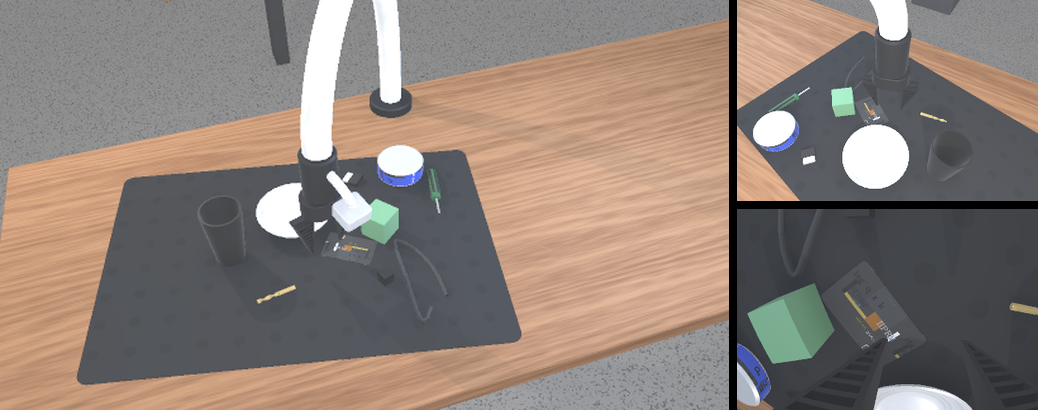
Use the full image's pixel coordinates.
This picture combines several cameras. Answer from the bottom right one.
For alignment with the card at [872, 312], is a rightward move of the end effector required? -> no
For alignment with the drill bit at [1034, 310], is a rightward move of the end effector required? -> yes
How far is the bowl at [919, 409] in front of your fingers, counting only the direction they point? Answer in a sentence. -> The along-axis distance from the fingertips to the bowl at [919, 409] works out to 0.031 meters.
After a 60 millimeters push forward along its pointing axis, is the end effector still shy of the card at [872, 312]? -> no
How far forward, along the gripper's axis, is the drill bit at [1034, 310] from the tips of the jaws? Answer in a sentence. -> Along the tool axis, the drill bit at [1034, 310] sits beyond the tool tip by 0.028 meters.
